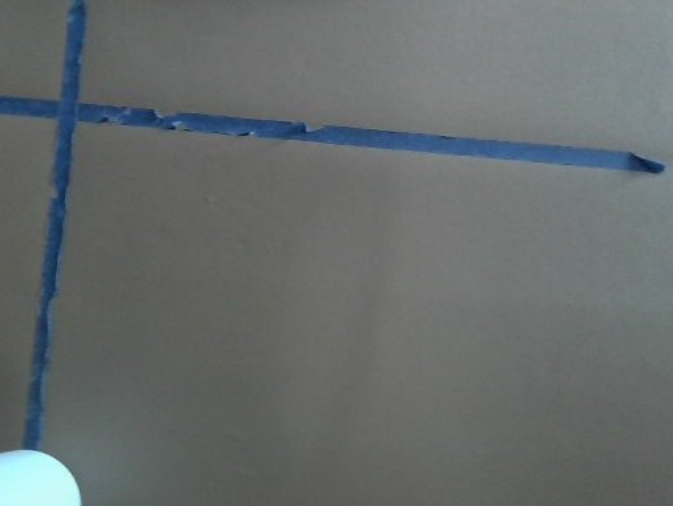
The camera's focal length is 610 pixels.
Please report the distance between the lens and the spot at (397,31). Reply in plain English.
I'd estimate 33.7 centimeters.

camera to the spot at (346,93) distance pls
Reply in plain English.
33.4 centimeters.

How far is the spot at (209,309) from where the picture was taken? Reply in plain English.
Maybe 32.4 centimeters.

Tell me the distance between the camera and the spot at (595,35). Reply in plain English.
I'd estimate 33.8 centimeters.

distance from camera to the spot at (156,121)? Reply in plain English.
The spot at (156,121) sits about 33.2 centimeters away.

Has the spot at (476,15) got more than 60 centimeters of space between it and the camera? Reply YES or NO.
NO

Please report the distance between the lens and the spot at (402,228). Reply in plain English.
The spot at (402,228) sits about 32.8 centimeters away.

